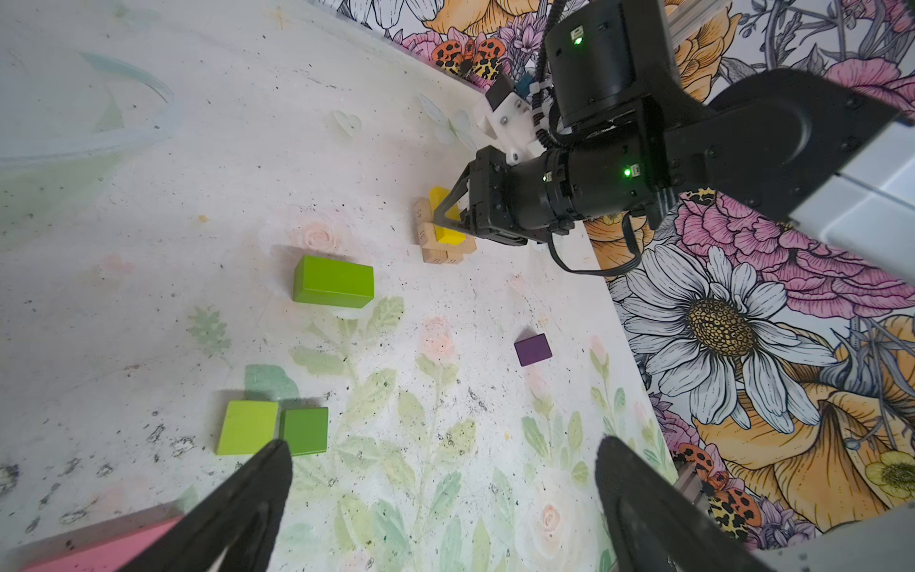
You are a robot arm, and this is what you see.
1. In this wrist-cam shot, is the lighter green cube located at x=249, y=425 right of the fingers?
No.
2. If we only count the gripper's forward direction, how far is the lighter green cube located at x=249, y=425 from the fingertips?
87 mm.
